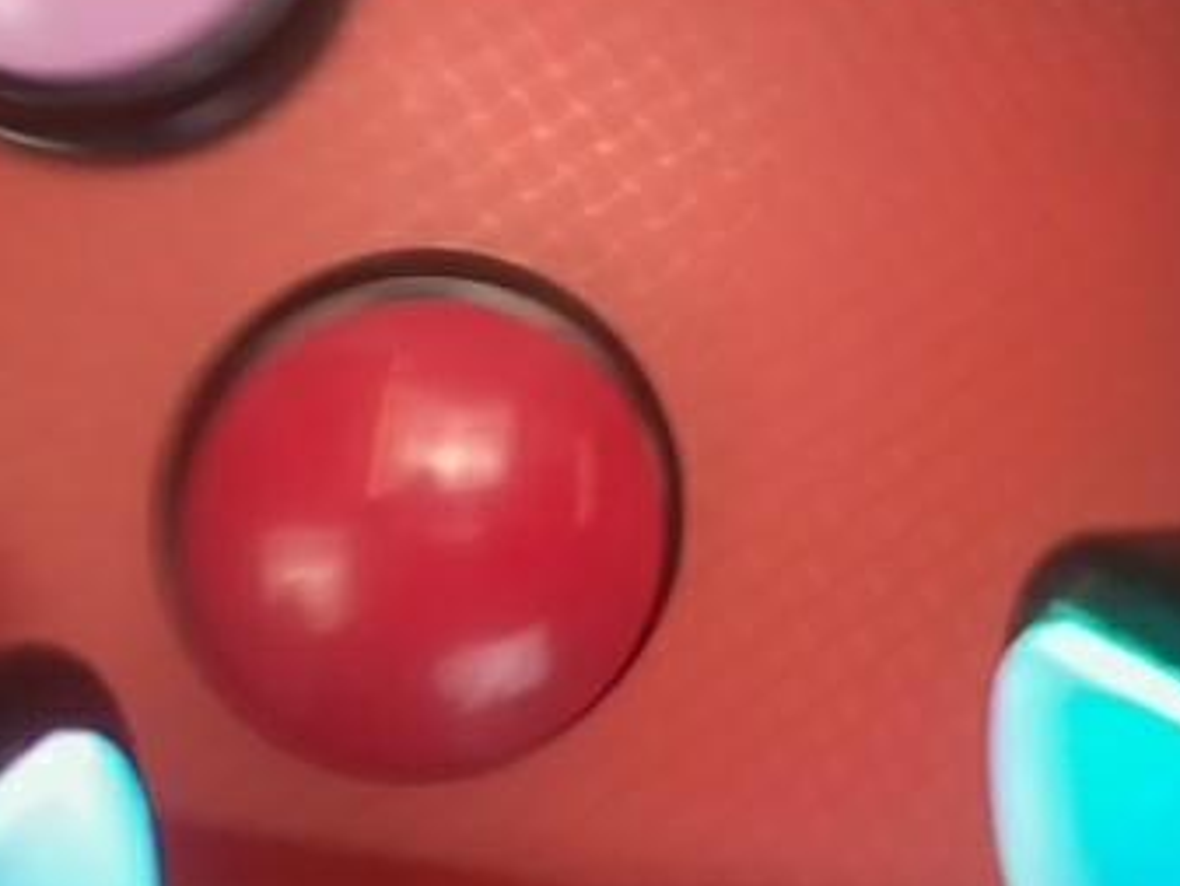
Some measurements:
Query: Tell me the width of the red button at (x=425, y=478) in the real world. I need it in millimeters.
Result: 76 mm.
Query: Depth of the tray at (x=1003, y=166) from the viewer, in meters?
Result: 0.224 m.
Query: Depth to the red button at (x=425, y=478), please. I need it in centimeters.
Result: 16.9 cm.
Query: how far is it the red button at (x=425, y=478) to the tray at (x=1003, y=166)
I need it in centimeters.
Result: 12.9 cm.
